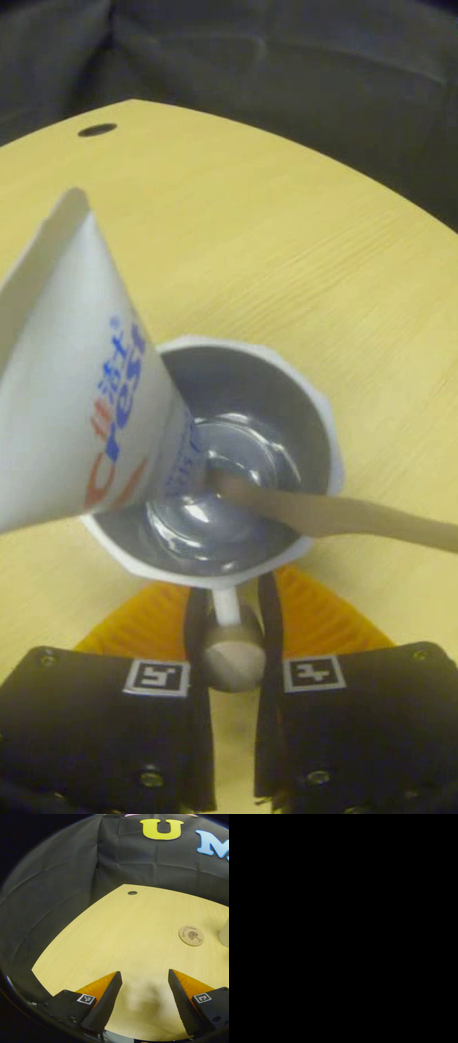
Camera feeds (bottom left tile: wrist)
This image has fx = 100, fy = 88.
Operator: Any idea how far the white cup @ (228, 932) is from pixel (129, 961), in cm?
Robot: Around 33.8 centimetres.
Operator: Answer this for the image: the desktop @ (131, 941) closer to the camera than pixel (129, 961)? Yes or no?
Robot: No.
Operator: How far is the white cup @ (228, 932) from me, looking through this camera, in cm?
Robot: Around 15.9 centimetres.
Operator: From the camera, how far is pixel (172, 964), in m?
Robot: Around 0.216 metres.
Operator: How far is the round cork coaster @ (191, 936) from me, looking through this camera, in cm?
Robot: Around 26.2 centimetres.
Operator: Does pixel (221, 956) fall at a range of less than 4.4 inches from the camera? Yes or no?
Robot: No.
